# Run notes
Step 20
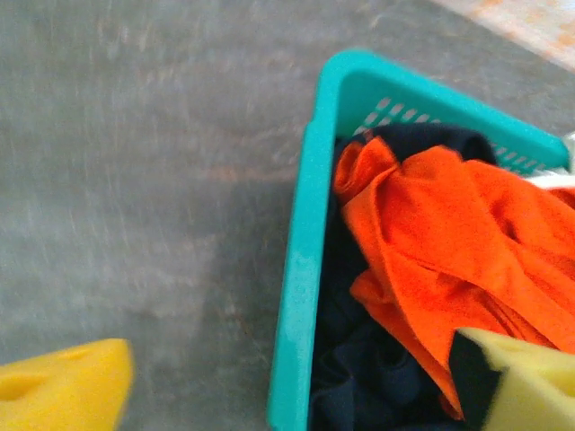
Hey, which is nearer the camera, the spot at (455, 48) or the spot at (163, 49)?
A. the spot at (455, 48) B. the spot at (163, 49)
B. the spot at (163, 49)
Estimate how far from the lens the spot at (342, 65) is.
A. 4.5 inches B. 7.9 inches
B. 7.9 inches
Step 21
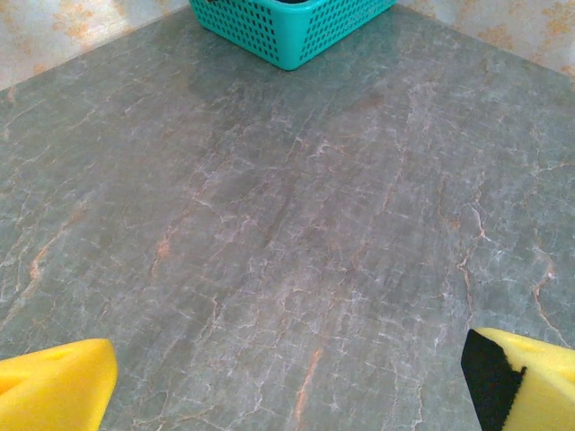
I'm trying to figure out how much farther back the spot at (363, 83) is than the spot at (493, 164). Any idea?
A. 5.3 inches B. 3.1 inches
B. 3.1 inches
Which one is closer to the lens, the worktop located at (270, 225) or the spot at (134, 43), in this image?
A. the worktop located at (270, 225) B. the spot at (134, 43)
A. the worktop located at (270, 225)
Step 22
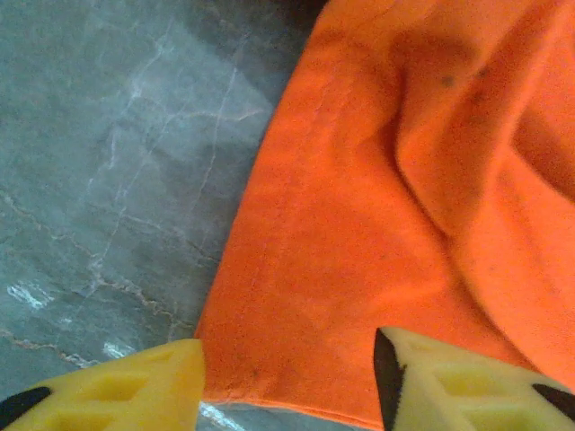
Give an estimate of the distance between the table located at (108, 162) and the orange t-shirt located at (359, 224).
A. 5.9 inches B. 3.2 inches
B. 3.2 inches
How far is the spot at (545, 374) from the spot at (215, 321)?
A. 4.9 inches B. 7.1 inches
A. 4.9 inches
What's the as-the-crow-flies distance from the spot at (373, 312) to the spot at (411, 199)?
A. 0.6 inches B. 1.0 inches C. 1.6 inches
C. 1.6 inches
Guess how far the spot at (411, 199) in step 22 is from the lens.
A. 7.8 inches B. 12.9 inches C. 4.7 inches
C. 4.7 inches
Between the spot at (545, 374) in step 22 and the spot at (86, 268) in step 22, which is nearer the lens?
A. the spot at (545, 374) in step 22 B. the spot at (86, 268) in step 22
B. the spot at (86, 268) in step 22
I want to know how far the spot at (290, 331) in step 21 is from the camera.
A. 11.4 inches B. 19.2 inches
A. 11.4 inches
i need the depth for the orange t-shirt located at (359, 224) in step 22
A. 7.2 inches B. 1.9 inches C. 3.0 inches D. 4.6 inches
D. 4.6 inches
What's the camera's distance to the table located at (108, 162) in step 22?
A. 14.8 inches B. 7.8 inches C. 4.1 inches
C. 4.1 inches
